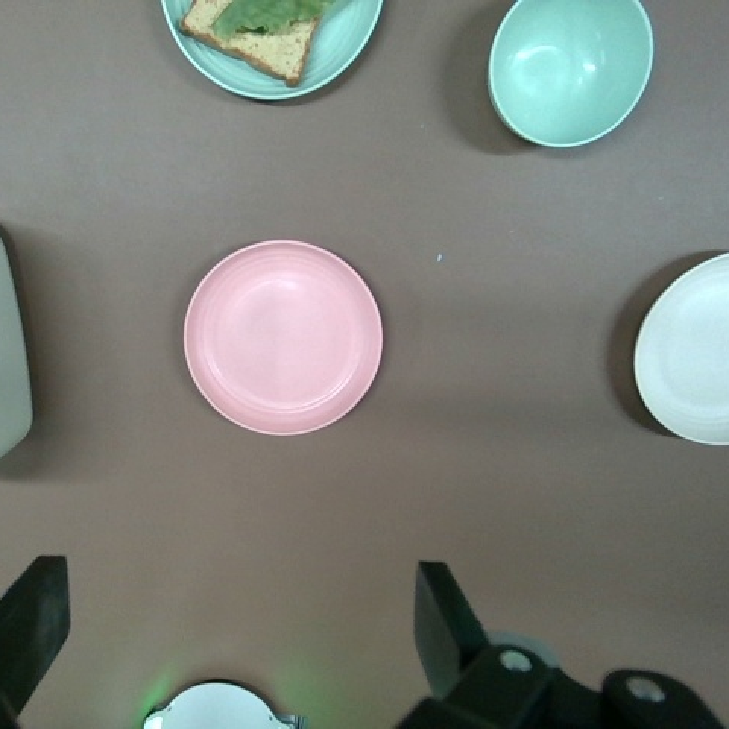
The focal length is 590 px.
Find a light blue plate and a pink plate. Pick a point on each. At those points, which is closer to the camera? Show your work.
Light blue plate: pixel (347, 26), depth ≈ 53.2 cm
Pink plate: pixel (283, 327), depth ≈ 60.9 cm
Depths: 53.2 < 60.9
Answer: light blue plate
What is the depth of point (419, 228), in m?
0.580
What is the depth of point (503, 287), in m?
0.591
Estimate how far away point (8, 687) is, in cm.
11.9
